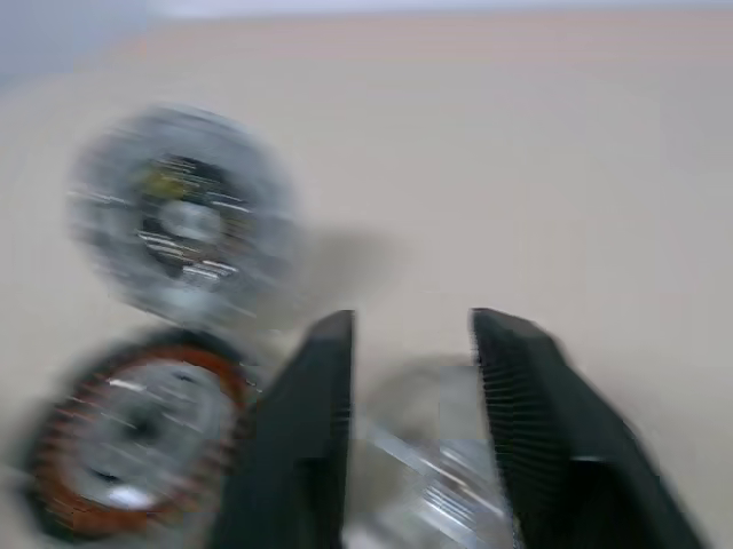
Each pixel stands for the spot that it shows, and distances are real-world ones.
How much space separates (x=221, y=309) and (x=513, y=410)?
0.492 feet

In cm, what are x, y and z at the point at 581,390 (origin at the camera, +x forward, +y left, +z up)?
(6.8, -3.3, -1.8)

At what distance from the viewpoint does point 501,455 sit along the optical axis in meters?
0.081

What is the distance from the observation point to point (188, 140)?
0.179 metres

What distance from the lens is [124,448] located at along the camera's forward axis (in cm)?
16.6

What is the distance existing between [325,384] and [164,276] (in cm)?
15.4

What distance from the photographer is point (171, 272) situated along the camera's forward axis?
0.648 ft

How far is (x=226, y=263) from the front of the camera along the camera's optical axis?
0.644ft

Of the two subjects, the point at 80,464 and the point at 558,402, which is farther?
the point at 80,464

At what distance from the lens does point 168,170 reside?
0.186 meters

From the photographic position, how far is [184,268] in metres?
0.198

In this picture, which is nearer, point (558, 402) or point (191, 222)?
point (558, 402)

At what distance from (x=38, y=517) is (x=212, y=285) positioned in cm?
10.1

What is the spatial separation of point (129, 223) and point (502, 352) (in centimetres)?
17.0

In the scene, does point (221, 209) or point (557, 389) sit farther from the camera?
point (221, 209)

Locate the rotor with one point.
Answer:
[430,482]

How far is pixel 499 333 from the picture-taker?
0.086m

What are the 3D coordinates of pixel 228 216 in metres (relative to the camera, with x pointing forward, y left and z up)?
(0.192, 0.057, 0.025)
